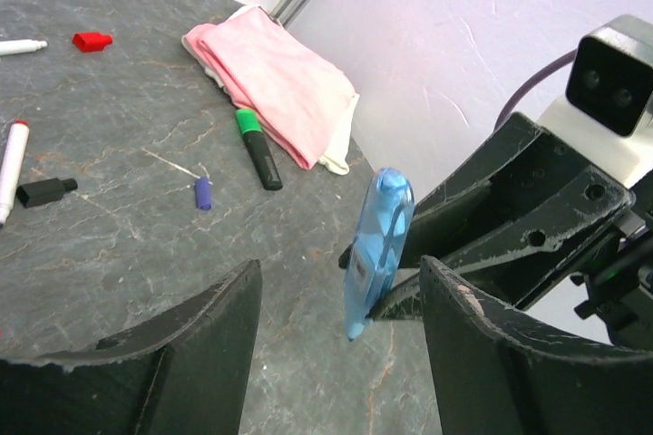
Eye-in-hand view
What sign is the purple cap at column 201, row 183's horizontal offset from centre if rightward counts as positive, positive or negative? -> Negative.
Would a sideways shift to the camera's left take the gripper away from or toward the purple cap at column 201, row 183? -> Toward.
